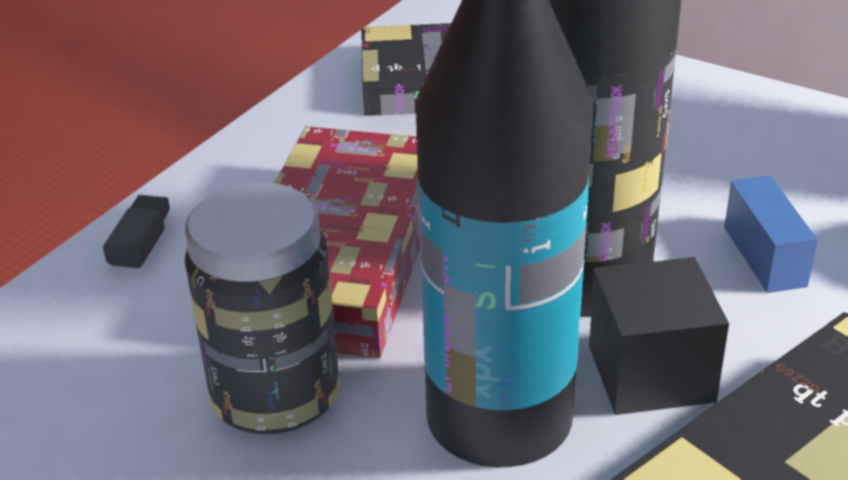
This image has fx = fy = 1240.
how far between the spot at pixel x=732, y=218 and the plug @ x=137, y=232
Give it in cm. ~35.9 cm
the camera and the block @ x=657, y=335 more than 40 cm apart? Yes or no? yes
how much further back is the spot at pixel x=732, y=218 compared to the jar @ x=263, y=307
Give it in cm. ~17.2 cm
